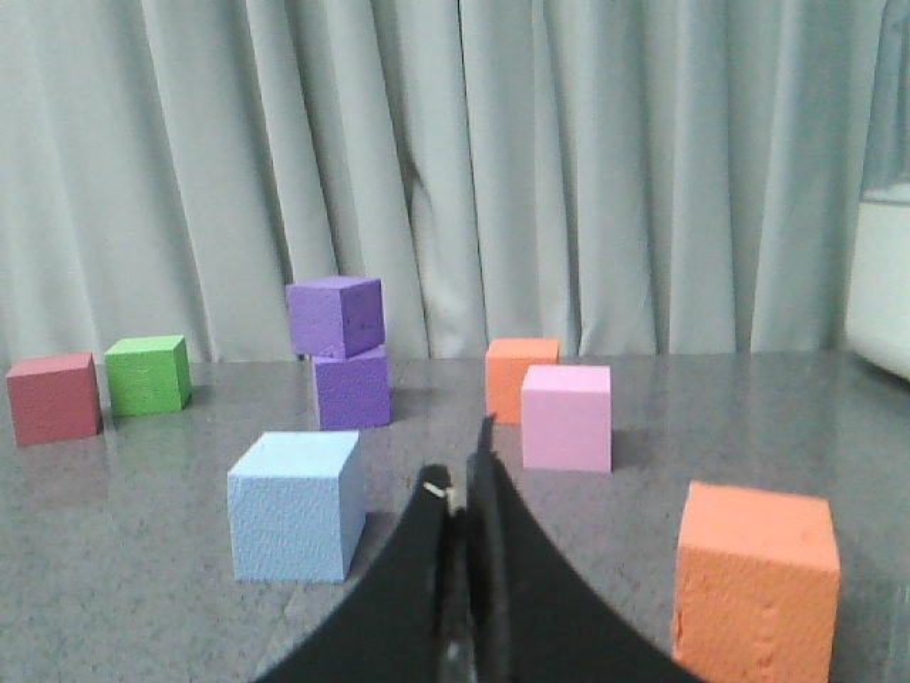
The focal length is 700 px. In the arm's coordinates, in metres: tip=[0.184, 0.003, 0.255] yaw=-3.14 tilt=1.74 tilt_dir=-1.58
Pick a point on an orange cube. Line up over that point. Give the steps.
Orange cube: at (759, 562)
Going straight down, the gripper lands: below the image
Error right in the image: about 0.106 m
Error up in the image: about 0.144 m
Image right, in the arm's axes = (cos(yaw), sin(yaw)) = (cos(-3.14), sin(-3.14)) = (-1.000, -0.002)
Image up, in the arm's axes = (-sin(yaw), cos(yaw)) = (0.002, -1.000)
Move = error right * image right + error up * image up = 0.106 * (-1.000, -0.002) + 0.144 * (0.002, -1.000) = (-0.106, -0.144) m
New position = tip + move = (0.184, 0.003) + (-0.106, -0.144) = (0.078, -0.141) m
Length of the move = sqrt((-0.106)^2 + (-0.144)^2) = 0.179 m
Lined up to begin with (within 0.02 m)? 0.179 >= 0.02, so no
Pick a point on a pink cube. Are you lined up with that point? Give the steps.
Pink cube: at (566, 404)
Going straight down, the gripper lands: below the image
Error right in the image: about 0.065 m
Error up in the image: about 0.359 m
Image right, in the arm's axes = (cos(yaw), sin(yaw)) = (cos(-3.14), sin(-3.14)) = (-1.000, -0.002)
Image up, in the arm's axes = (-sin(yaw), cos(yaw)) = (0.002, -1.000)
Move = error right * image right + error up * image up = 0.065 * (-1.000, -0.002) + 0.359 * (0.002, -1.000) = (-0.064, -0.359) m
New position = tip + move = (0.184, 0.003) + (-0.064, -0.359) = (0.120, -0.356) m
Length of the move = sqrt((-0.064)^2 + (-0.359)^2) = 0.365 m
Lined up (within 0.02 m)? 0.365 >= 0.02, so no
